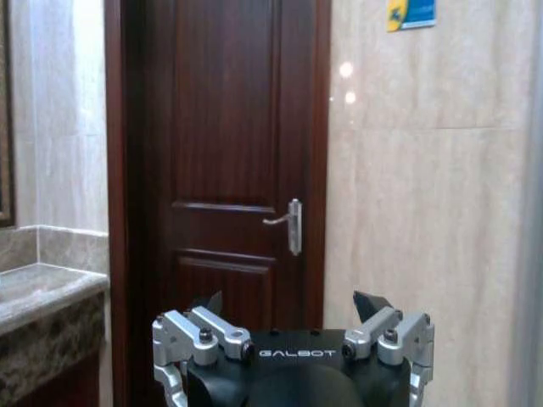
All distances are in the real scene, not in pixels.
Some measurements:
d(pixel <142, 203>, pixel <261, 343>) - 109.4 cm
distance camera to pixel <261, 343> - 13.6 cm
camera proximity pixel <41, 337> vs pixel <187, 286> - Pixel <41, 337>
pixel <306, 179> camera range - 94.3 cm
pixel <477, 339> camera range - 76.0 cm
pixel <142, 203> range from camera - 109.5 cm
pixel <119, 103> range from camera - 98.8 cm
